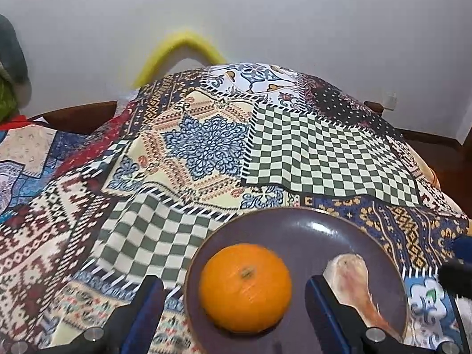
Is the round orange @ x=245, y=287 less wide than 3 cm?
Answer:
No
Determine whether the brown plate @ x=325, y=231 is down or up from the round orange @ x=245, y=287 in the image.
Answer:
up
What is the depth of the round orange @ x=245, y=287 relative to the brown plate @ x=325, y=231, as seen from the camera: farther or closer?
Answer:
closer
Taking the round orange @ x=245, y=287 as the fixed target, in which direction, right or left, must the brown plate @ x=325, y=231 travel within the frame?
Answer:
left
